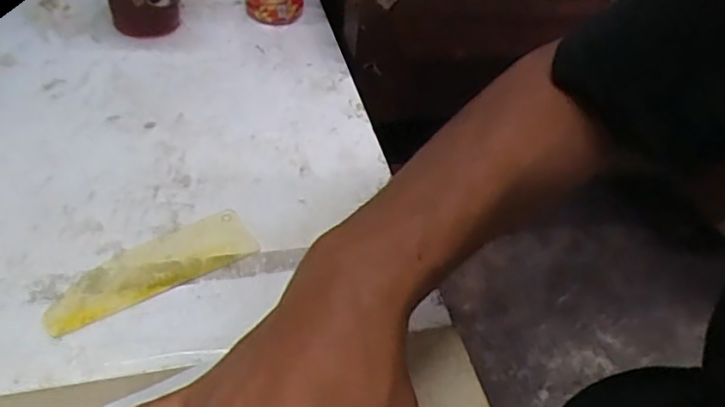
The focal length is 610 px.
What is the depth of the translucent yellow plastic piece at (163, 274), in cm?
36.2
